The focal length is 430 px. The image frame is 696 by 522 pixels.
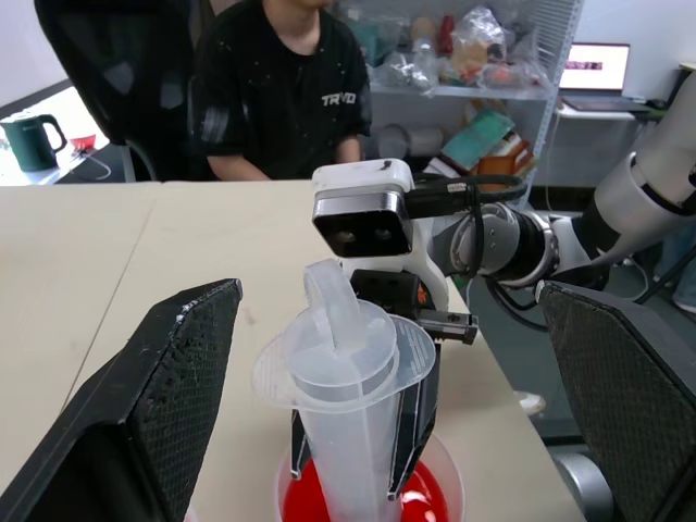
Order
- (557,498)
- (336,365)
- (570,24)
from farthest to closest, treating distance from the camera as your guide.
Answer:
(570,24) > (557,498) > (336,365)

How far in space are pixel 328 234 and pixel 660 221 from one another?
24.7 cm

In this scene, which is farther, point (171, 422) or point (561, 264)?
point (561, 264)

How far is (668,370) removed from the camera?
62 millimetres

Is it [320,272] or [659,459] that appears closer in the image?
[659,459]

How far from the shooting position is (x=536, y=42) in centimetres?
139.6

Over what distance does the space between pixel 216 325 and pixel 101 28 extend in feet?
3.793

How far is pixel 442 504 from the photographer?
0.777ft

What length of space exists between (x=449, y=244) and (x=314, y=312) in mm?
192

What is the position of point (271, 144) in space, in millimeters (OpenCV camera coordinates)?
(-186, -284, 1007)

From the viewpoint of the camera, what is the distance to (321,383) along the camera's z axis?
0.129 meters

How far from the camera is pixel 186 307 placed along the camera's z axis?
0.252 ft

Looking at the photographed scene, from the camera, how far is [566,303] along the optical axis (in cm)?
9.2

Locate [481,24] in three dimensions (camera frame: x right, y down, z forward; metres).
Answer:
(0.420, -0.773, 1.360)

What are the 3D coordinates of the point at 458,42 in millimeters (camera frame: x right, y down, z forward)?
(353, -724, 1385)

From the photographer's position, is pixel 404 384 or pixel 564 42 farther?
pixel 564 42

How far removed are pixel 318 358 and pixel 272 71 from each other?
93.6cm

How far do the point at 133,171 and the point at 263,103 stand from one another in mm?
381

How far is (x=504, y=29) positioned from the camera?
1.377 metres

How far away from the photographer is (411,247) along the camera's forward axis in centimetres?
22.1

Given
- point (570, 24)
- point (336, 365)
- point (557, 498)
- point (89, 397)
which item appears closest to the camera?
point (89, 397)

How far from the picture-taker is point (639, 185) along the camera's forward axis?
0.301 m

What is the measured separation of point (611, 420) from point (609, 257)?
1.061ft
